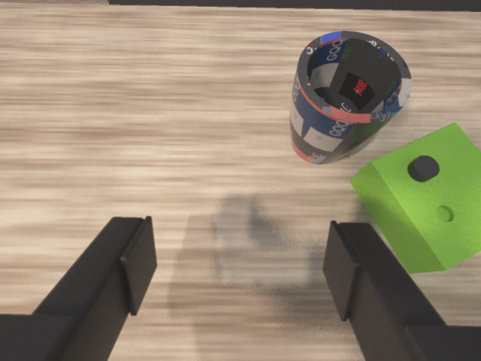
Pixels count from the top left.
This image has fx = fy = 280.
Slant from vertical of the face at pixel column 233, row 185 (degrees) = 90 degrees
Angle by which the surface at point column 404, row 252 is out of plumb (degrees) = 0 degrees
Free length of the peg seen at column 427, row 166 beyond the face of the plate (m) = 0.007 m
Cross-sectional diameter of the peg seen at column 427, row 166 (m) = 0.014 m
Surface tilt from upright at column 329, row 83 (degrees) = 7 degrees
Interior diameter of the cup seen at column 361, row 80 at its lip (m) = 0.047 m
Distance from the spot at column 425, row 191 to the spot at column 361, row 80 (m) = 0.073 m
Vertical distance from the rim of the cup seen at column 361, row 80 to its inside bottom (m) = 0.063 m
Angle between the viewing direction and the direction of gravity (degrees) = 21 degrees
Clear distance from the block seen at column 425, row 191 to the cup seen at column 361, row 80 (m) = 0.011 m
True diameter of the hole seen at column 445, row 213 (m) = 0.009 m
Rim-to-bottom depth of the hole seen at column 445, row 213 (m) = 0.003 m
